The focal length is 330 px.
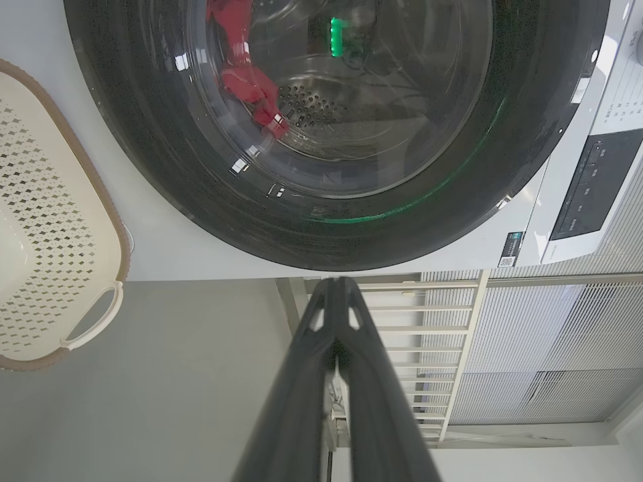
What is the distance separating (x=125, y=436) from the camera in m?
0.627

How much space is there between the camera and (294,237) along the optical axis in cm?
41.6

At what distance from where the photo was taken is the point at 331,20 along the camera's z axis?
36.6 cm

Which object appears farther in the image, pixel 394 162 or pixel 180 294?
pixel 180 294

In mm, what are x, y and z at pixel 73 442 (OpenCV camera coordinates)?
(-389, 317, 515)

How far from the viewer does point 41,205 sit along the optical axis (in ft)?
1.423

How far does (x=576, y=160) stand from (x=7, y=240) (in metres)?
0.727

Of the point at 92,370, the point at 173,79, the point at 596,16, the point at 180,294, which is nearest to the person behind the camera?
the point at 596,16

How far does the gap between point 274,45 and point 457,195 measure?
0.283 m

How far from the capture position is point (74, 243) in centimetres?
45.9

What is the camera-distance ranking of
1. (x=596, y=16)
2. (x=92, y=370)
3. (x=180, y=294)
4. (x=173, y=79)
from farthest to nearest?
(x=180, y=294), (x=92, y=370), (x=173, y=79), (x=596, y=16)

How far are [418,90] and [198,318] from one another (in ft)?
2.666

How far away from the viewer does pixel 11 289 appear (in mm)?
428

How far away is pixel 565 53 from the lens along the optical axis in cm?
26.9

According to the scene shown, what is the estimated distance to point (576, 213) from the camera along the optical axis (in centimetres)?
42.3

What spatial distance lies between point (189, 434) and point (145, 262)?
562 mm

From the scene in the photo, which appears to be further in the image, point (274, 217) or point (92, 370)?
point (92, 370)

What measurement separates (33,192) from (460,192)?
53.5cm

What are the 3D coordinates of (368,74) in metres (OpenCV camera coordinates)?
(0.058, -0.202, 0.388)

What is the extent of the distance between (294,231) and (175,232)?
0.191 m

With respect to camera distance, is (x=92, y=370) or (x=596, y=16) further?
(x=92, y=370)

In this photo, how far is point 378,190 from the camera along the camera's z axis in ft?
1.321

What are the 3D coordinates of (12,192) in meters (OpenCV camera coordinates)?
(-0.397, -0.062, 0.420)
